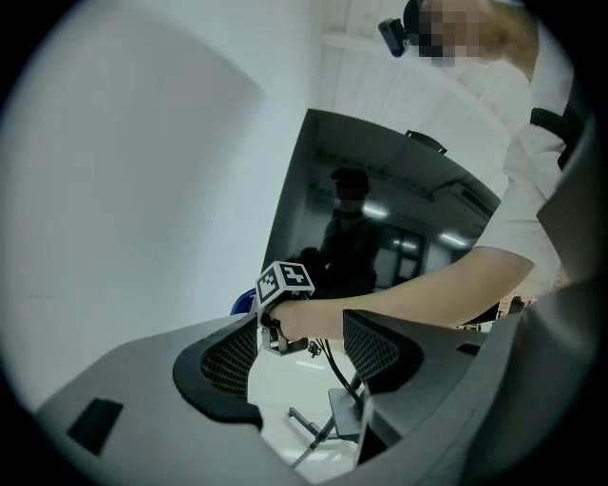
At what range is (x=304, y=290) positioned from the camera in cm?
22.9

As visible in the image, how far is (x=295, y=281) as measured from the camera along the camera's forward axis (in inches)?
9.20

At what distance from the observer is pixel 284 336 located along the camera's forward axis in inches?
8.72

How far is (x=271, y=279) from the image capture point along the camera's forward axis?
239 mm

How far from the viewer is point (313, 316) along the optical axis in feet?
0.666

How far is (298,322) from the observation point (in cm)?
20.9

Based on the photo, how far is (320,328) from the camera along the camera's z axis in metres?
0.195

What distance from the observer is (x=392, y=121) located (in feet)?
4.182

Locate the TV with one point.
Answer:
[379, 218]
